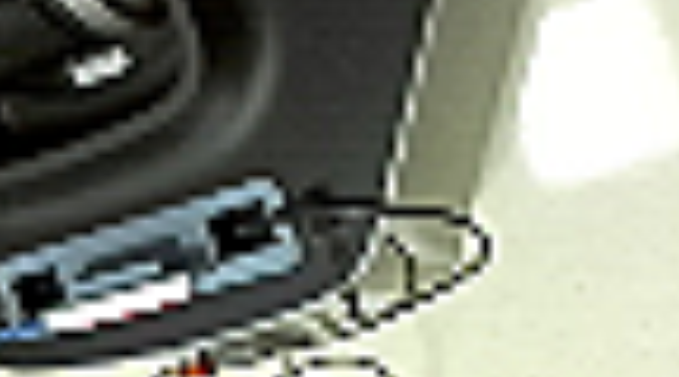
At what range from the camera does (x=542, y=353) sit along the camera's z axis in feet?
2.649

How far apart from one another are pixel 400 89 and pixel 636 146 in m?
0.372

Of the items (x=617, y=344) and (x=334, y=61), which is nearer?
(x=334, y=61)

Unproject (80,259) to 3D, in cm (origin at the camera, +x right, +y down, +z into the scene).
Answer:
(-16.1, 4.5, 53.3)

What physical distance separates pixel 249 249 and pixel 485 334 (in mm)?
400

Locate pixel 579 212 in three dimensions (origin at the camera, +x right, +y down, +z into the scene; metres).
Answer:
(0.217, 0.022, 0.765)

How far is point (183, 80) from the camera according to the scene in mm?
455

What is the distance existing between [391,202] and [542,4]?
35.5 cm

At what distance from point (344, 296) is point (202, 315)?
86 mm

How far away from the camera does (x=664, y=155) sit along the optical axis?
73.3cm

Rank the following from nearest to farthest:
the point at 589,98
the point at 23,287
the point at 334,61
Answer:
the point at 334,61, the point at 23,287, the point at 589,98

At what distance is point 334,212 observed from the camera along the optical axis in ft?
1.516

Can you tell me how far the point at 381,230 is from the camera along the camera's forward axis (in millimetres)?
463

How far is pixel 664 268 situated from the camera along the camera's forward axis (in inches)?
29.71

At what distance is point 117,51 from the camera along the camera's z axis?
0.548 m

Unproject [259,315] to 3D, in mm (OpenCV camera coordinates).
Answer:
(-46, 74, 488)

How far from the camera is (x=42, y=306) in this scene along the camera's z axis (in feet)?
1.832

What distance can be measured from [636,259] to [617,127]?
0.398 feet

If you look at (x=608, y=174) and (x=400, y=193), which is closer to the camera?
(x=400, y=193)

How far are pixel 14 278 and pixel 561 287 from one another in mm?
478

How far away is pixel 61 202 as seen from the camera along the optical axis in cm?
52.9

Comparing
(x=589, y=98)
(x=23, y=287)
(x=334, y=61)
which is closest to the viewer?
(x=334, y=61)
